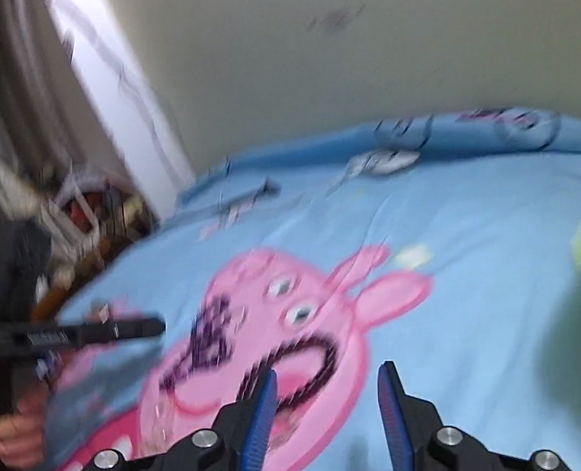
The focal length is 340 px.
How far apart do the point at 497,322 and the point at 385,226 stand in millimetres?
146

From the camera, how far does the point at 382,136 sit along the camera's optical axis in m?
0.415

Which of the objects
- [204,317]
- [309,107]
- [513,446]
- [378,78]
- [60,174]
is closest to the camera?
[513,446]

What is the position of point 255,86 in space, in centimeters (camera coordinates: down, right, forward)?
(-26.3, -6.6, 54.0)

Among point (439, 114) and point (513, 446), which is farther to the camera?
point (439, 114)

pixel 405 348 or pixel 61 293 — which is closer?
pixel 405 348

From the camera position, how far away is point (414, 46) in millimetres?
332

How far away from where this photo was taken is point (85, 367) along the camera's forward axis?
0.310 metres

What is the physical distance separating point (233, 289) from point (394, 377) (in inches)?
8.70

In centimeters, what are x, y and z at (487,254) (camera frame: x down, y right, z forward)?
(0.8, 13.0, 19.5)

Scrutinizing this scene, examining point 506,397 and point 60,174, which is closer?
point 506,397

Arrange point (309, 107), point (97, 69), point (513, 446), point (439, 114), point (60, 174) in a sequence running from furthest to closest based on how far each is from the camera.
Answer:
point (60, 174) → point (97, 69) → point (309, 107) → point (439, 114) → point (513, 446)

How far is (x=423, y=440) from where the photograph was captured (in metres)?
0.066

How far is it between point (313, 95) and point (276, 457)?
0.470 m

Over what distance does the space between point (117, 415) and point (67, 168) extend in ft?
3.485

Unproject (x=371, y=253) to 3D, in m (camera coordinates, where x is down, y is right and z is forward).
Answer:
(0.013, 0.063, 0.254)

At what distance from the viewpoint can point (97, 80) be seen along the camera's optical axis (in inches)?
26.20

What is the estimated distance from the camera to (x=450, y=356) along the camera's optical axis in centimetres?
14.4

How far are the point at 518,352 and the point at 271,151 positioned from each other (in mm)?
528

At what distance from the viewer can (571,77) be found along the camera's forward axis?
0.222 meters

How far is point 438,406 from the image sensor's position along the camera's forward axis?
4.86 inches

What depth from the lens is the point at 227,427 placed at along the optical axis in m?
0.078

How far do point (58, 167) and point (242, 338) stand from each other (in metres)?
1.167
